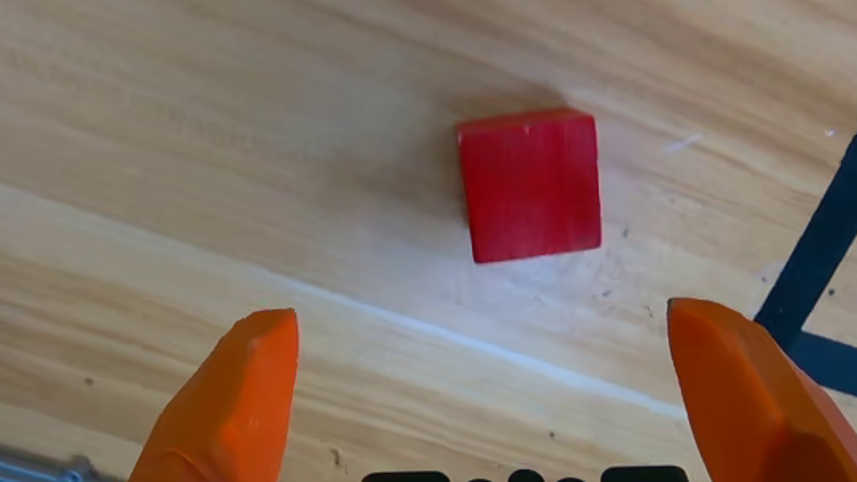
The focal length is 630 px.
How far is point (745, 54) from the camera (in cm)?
21.0
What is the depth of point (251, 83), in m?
0.211
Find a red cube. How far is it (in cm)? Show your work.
Position in the image: (529, 167)
Edges: (466, 193), (598, 175)
Apparent size = sqrt((598 - 466)^2 + (193 - 175)^2) = 133 px
Physical size ≈ 3.9 cm
Depth = focal length * physical size / apparent size = 630 * 3.9 / 133 = 18.5 cm
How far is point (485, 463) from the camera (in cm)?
26.5
